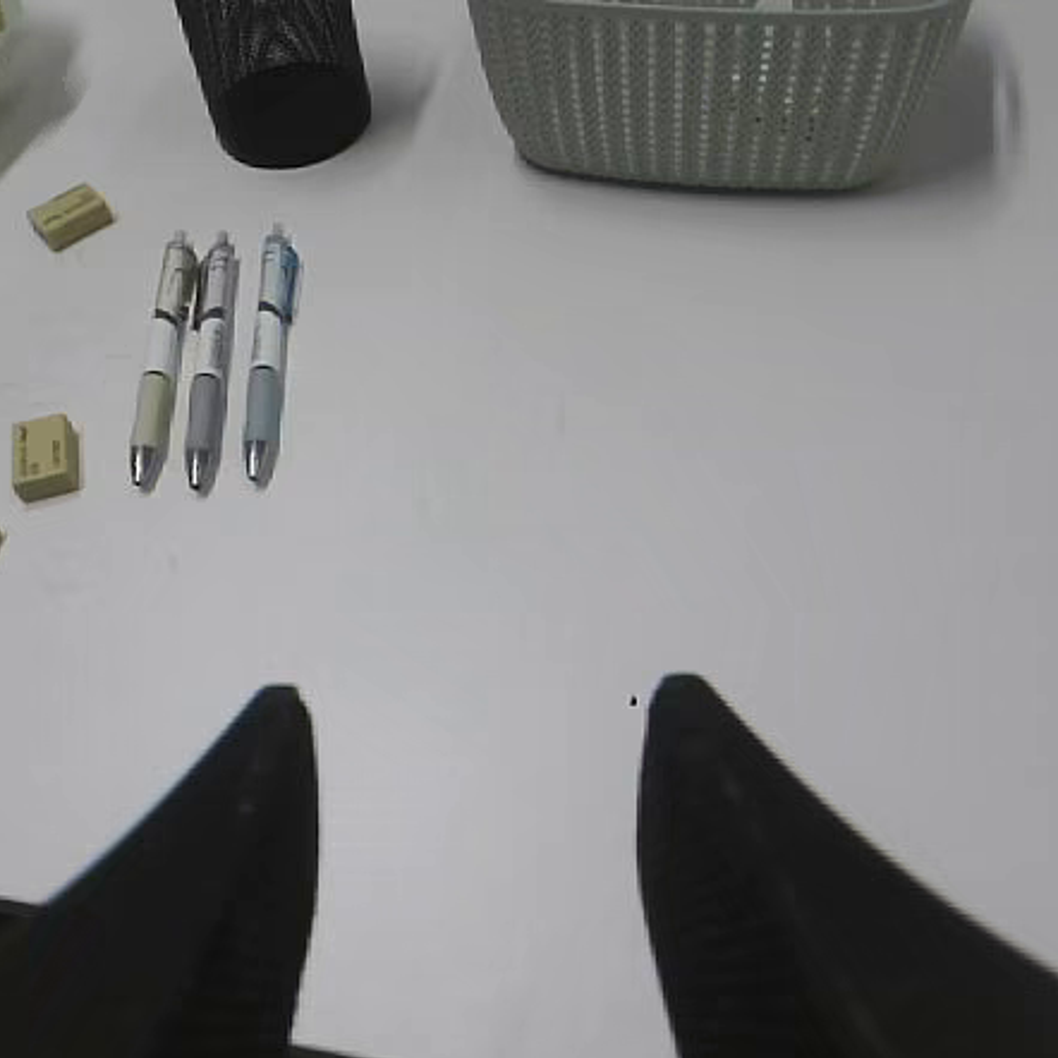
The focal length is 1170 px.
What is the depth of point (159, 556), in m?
0.417
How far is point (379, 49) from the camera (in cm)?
60.2
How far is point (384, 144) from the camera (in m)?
0.551
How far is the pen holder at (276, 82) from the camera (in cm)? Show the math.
True size ≈ 7.5 cm
Edges: (202, 84), (367, 84)
Size in pixels = 367 − 202 = 165 px
Distance from the camera = focal length × true size ÷ size in pixels = 1170 × 7.5 ÷ 165 = 53.2 cm
